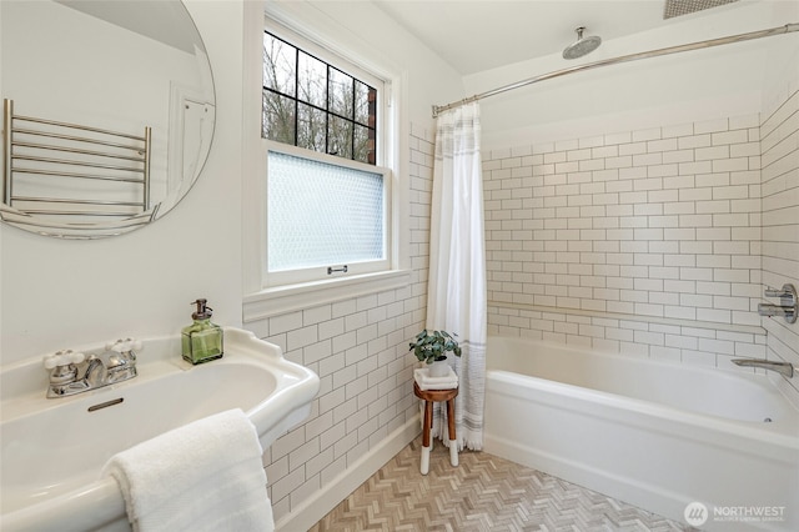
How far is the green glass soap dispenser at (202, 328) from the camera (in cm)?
106.7
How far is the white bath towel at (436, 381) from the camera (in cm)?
196.3
